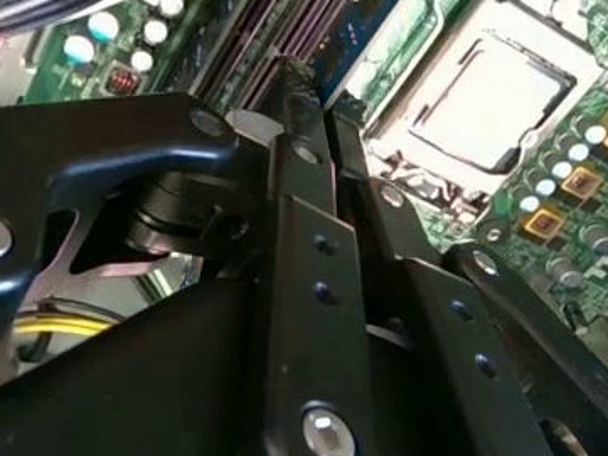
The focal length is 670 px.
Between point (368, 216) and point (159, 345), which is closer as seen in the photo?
point (159, 345)

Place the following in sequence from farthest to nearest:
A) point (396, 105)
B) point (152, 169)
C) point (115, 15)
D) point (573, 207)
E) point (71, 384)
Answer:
1. point (573, 207)
2. point (396, 105)
3. point (115, 15)
4. point (152, 169)
5. point (71, 384)

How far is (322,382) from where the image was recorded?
71mm

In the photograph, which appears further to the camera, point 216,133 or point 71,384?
point 216,133

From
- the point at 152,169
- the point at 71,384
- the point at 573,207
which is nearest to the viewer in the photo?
the point at 71,384

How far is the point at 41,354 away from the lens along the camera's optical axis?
0.839 ft

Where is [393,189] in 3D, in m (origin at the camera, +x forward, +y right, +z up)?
(0.130, 0.017, 0.008)

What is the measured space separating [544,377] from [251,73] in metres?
0.11

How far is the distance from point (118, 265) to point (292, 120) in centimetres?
5.1

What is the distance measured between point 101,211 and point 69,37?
0.263 ft

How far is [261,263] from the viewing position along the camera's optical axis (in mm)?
91

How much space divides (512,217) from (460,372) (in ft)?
0.51

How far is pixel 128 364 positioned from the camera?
2.74 inches

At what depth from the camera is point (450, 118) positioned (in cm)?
19.6

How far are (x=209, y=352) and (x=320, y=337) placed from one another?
1.3cm

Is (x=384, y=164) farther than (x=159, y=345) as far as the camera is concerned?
Yes

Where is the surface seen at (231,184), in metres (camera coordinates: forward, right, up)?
(0.111, -0.012, 0.007)

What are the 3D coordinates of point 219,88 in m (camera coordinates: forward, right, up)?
(0.181, -0.023, 0.039)

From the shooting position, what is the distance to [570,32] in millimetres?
185

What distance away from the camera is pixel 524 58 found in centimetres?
18.7

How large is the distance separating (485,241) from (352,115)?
0.323 feet

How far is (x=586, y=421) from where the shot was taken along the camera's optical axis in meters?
0.10

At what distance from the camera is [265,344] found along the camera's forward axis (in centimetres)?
7.3
